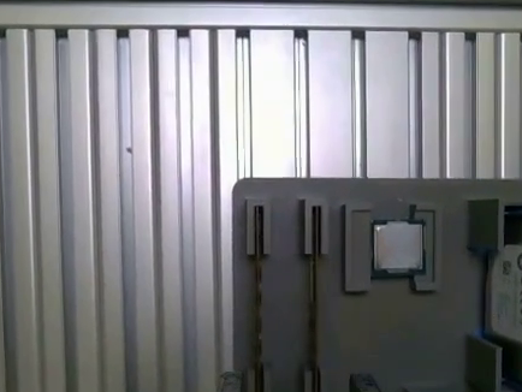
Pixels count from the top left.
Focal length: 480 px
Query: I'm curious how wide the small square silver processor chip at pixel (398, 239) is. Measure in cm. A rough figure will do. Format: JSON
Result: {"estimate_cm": 3}
